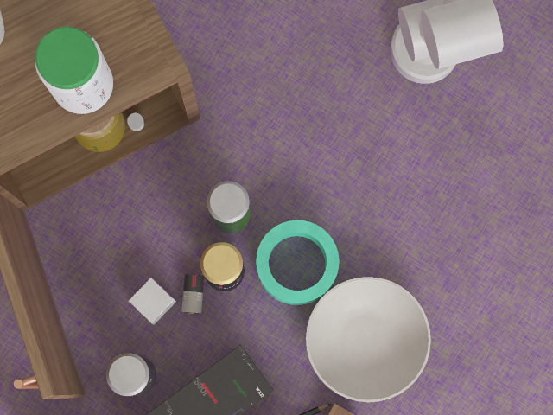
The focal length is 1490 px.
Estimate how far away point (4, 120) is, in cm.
170.6
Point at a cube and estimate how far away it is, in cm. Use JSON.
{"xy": [152, 301], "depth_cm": 193.0}
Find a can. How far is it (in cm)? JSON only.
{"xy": [229, 207], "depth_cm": 185.4}
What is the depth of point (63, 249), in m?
1.980
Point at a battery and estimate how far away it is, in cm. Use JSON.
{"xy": [193, 294], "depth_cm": 194.8}
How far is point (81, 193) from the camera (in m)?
1.990
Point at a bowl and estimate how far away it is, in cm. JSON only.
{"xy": [368, 339], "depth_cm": 196.5}
